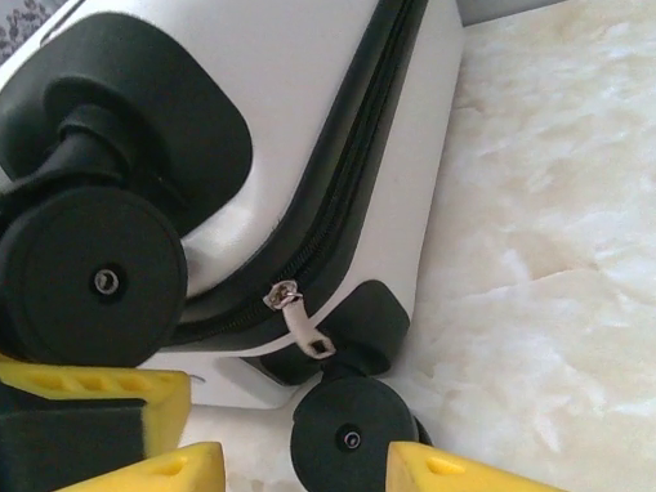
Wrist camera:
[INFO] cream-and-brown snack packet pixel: Can't see any cream-and-brown snack packet.
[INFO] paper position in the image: Paper not visible.
[INFO] front-most of the point at (230, 121), the wheel at (348, 438): The point at (230, 121).
